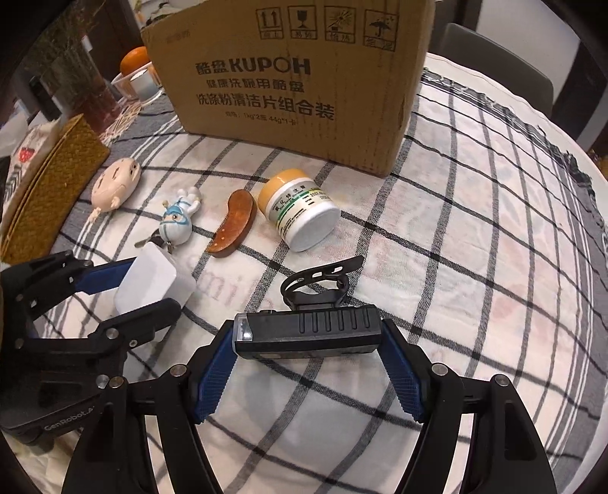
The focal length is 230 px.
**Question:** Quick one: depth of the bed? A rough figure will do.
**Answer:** Not found

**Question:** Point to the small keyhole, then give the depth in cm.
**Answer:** Not found

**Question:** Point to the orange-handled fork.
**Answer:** No orange-handled fork in view

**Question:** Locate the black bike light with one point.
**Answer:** (307, 334)

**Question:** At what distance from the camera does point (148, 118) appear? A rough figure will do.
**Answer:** 27 cm

